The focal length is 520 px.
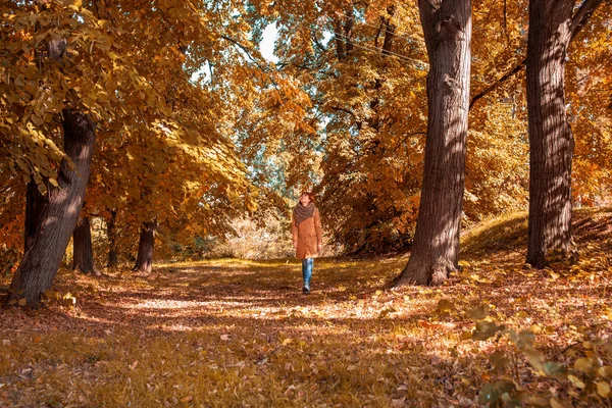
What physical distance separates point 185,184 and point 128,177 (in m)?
0.94

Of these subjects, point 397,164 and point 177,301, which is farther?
point 397,164

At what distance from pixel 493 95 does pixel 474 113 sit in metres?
0.61

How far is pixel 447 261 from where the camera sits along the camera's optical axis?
8.07 metres

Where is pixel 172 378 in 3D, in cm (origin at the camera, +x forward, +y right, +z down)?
(424, -108, 142)

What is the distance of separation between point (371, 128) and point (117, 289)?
12.2m

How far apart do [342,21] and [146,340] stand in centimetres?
1786

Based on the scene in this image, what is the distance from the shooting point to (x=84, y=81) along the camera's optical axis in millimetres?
5965

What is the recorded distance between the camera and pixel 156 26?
808 centimetres

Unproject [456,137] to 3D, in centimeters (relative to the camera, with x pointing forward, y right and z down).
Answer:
(814, 234, -104)

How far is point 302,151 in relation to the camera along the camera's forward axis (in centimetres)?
2248

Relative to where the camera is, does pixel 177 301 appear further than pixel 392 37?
No

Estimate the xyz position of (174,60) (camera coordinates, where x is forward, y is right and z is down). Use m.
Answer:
(9.19, -2.30, -2.51)

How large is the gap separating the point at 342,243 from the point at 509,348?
20.8 m

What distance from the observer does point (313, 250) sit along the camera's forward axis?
10.5m

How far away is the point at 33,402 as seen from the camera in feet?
12.8

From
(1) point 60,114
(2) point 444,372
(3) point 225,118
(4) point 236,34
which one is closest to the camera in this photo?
(2) point 444,372

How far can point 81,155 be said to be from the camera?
25.5 ft

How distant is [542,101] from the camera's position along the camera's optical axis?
8.28m

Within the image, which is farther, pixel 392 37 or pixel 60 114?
pixel 392 37

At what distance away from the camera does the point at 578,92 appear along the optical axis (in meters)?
13.9

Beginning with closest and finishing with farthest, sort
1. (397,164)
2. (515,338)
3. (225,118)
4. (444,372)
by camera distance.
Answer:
(515,338), (444,372), (397,164), (225,118)

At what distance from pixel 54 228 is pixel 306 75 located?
14.5 metres
